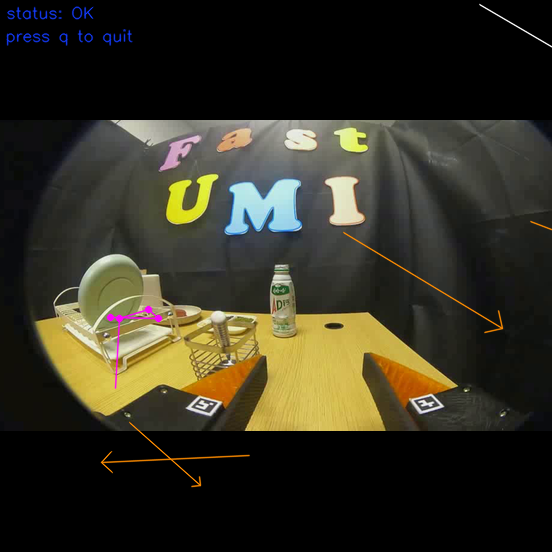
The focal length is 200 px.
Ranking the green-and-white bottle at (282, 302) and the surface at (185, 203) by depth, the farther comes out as the surface at (185, 203).
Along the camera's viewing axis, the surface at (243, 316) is 0.61 meters out.
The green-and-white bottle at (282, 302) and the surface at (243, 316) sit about 0.22 meters from each other.
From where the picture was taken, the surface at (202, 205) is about 0.90 meters away.
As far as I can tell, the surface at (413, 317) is 0.64 meters from the camera.
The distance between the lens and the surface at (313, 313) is 0.82 meters.
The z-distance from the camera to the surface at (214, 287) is 0.88 meters.
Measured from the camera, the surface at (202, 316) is 0.67 meters away.
